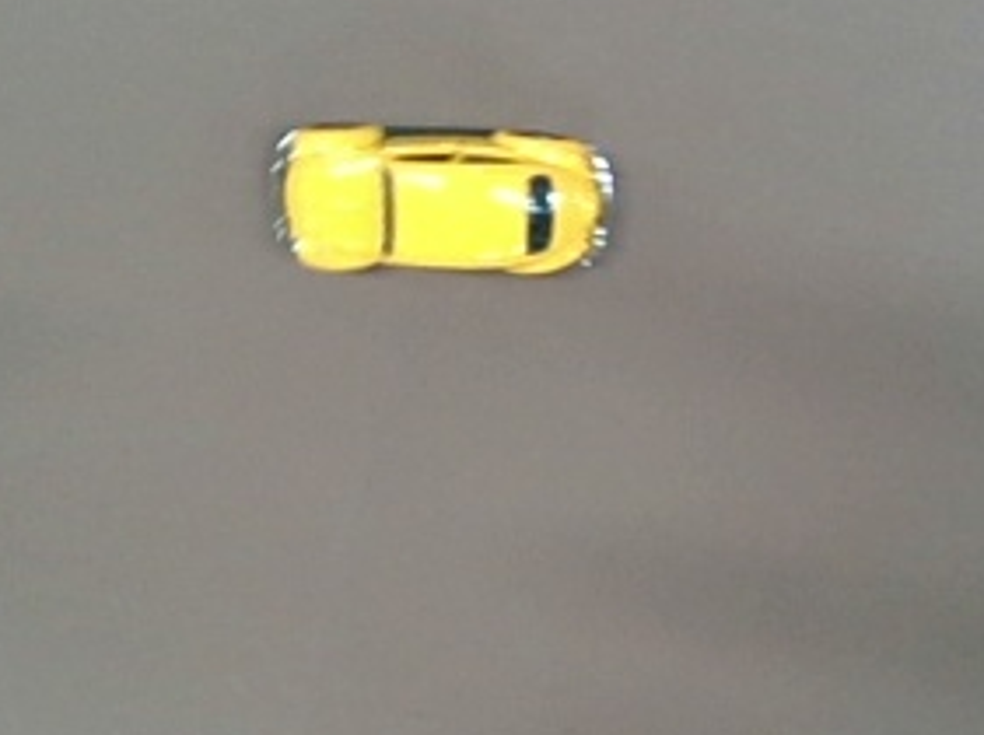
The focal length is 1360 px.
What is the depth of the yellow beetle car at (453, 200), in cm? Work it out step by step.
Actual span ≈ 11.2 cm
Edge pixels: (274, 197), (610, 203)
Span in the image = √((610 − 274)² + (203 − 197)²) = 336 px
Depth = focal length × actual span ÷ span in the image = 1360 × 11.2 ÷ 336 = 45.3 cm
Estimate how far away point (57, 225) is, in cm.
47.8
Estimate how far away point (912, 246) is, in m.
0.47
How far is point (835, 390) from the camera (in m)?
0.49
